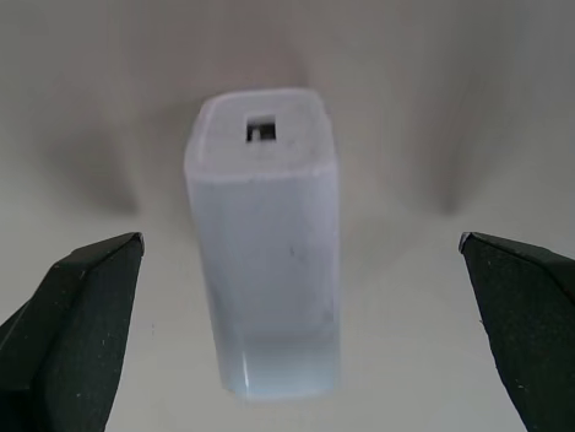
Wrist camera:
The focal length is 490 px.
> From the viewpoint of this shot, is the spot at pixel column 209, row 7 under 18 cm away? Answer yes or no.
yes
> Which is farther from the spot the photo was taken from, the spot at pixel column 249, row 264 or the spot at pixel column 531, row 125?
the spot at pixel column 531, row 125
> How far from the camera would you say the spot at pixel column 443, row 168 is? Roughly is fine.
11 cm
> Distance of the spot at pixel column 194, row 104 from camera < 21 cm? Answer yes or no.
yes
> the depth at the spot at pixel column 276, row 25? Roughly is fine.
10 cm
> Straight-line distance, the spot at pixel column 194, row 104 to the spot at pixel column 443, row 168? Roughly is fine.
6 cm
